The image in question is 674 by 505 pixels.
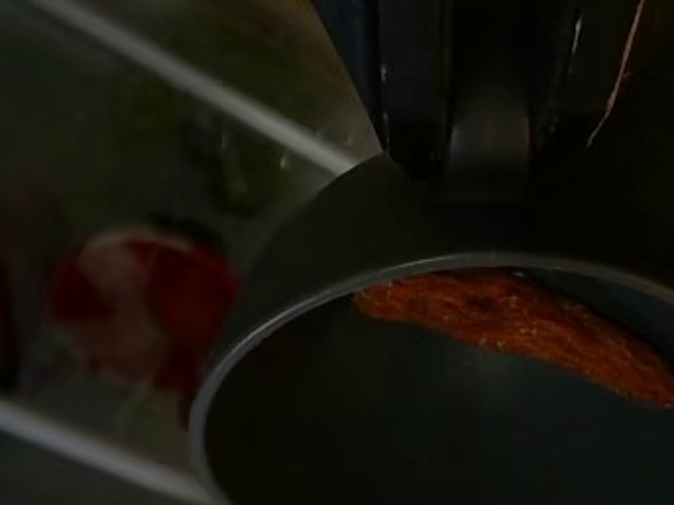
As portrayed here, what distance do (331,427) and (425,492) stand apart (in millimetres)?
28

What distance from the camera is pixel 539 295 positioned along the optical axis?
0.144 metres

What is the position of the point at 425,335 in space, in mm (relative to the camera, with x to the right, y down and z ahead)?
(22, 21, 192)

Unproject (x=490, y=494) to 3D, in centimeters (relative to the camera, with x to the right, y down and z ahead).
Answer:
(3.6, 5.7, 18.0)

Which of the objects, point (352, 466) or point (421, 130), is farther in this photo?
point (352, 466)

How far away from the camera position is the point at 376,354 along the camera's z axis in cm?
19.2

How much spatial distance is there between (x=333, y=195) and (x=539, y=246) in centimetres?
4.0

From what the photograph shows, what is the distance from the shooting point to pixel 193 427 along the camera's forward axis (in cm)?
12.7

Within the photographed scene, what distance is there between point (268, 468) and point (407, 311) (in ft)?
0.142

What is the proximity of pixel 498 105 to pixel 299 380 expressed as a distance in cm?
10.4

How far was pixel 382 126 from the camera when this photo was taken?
0.282 ft

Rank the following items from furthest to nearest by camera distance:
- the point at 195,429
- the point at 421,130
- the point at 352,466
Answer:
1. the point at 352,466
2. the point at 195,429
3. the point at 421,130

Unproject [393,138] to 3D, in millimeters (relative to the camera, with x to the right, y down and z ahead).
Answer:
(7, -13, 88)

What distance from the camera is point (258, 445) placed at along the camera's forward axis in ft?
0.526

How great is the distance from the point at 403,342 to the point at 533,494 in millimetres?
47

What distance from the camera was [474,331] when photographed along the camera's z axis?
15.7 centimetres

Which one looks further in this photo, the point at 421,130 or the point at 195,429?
the point at 195,429

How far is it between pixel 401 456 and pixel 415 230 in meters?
0.105

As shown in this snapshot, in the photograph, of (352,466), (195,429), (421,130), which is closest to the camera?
(421,130)

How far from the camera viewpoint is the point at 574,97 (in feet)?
0.251

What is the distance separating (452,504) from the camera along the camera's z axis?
18.2cm

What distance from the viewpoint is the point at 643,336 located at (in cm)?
14.4
